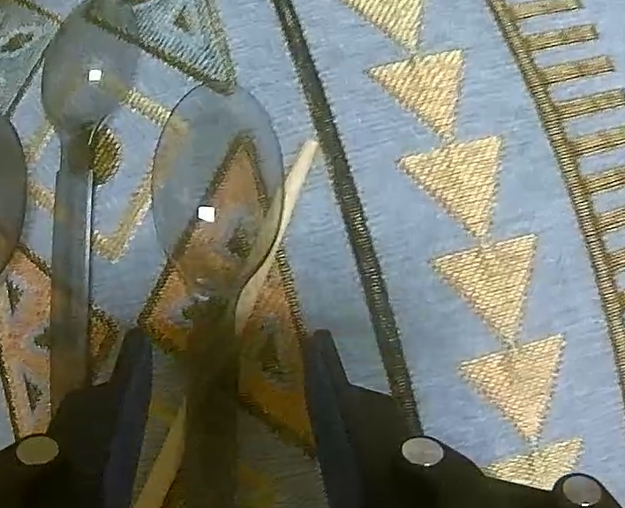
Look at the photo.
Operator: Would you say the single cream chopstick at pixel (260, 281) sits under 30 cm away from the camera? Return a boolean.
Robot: True
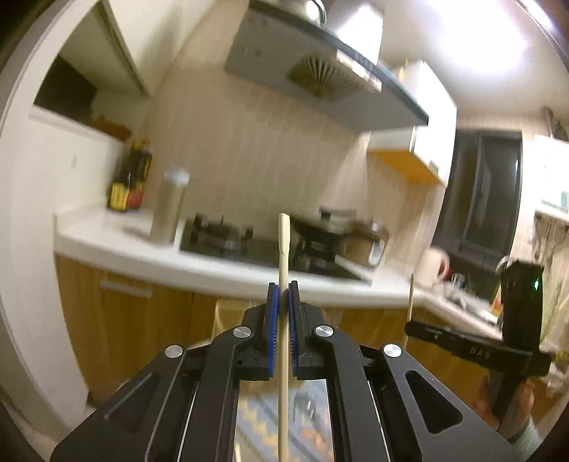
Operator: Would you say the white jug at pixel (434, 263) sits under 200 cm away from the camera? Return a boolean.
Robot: True
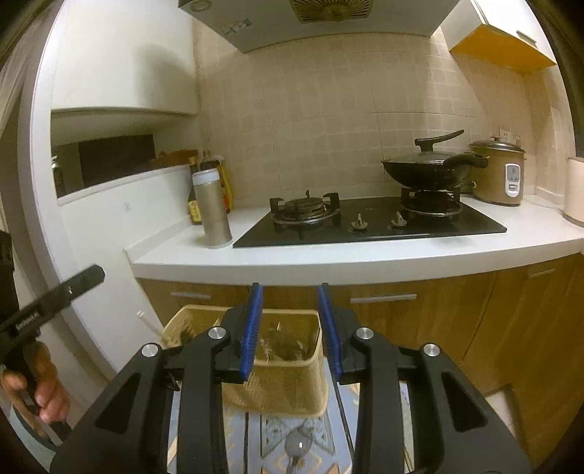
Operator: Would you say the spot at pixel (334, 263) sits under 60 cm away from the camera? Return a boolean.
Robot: True
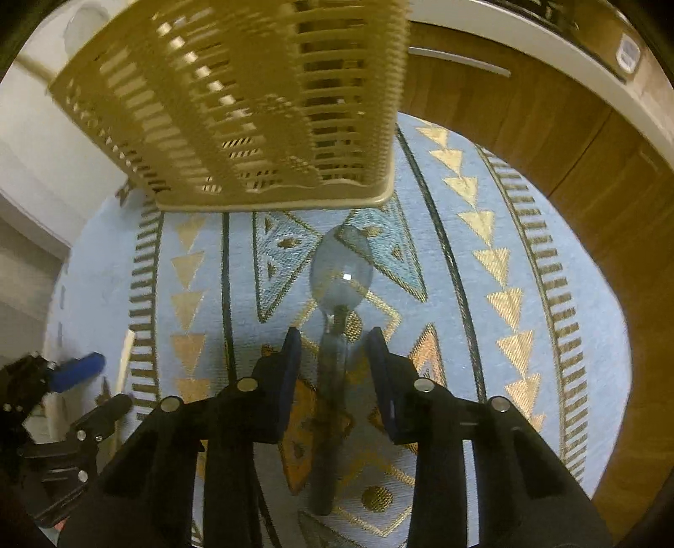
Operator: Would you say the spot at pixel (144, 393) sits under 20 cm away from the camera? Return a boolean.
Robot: True
